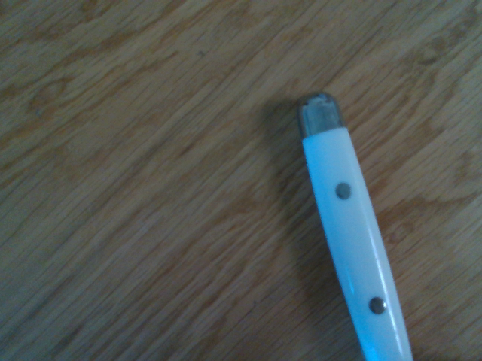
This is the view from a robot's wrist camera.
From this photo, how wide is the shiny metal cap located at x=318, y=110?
13 mm
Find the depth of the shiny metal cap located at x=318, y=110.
139 mm
